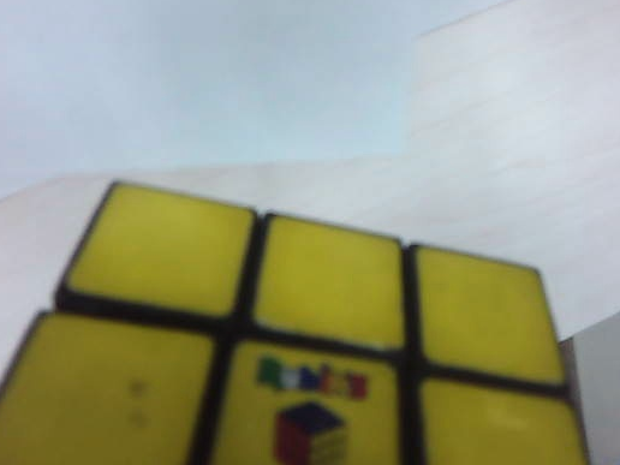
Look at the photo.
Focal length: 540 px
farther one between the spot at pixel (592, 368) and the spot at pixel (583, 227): the spot at pixel (592, 368)
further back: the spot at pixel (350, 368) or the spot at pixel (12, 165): the spot at pixel (12, 165)
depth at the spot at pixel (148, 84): 6 inches
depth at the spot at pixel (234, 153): 7 inches
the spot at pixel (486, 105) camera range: 7 inches
